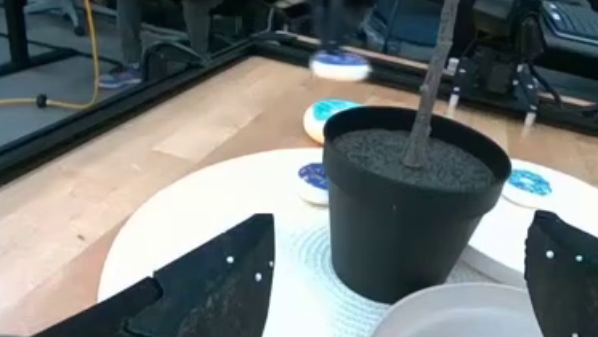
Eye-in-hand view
Prompt: Distance of the matte black round pot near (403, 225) from the gripper fingertips?
(A) 10.2 cm (B) 2.8 cm (C) 5.4 cm (D) 19.4 cm
Response: D

